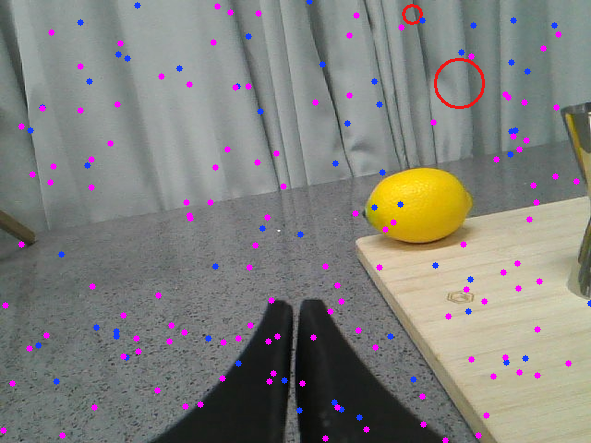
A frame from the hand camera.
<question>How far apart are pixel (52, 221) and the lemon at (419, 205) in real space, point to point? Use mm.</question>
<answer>594 mm</answer>
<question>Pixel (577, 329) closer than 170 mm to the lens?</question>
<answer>Nope</answer>
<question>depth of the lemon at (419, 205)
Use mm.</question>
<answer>373 mm</answer>
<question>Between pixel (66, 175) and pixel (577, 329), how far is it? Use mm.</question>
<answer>681 mm</answer>
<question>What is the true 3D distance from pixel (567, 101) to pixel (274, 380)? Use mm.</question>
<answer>864 mm</answer>
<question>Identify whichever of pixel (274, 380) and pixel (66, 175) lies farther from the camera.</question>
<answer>Pixel (66, 175)</answer>
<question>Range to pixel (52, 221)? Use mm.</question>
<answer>719 mm</answer>
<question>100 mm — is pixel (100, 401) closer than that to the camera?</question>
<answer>Nope</answer>
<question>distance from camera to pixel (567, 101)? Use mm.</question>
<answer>778 mm</answer>
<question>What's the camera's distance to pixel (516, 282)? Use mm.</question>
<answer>315 mm</answer>
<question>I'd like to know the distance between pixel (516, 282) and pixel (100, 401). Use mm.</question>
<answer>285 mm</answer>
